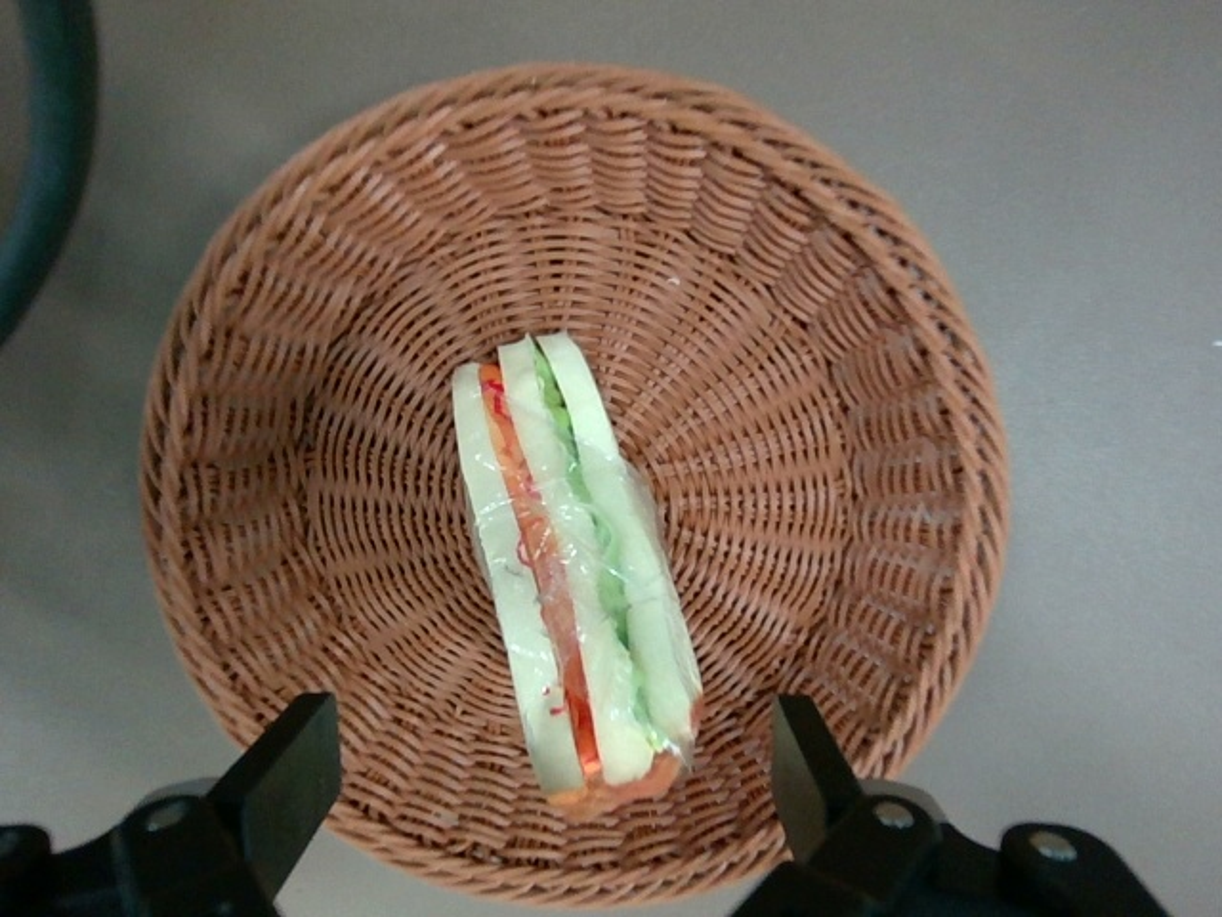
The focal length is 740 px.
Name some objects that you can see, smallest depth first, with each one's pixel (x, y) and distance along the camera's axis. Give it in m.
1. wrapped sandwich: [608, 688]; 0.195 m
2. dark green curved tube: [60, 39]; 0.274 m
3. brown wicker basket: [802, 392]; 0.277 m

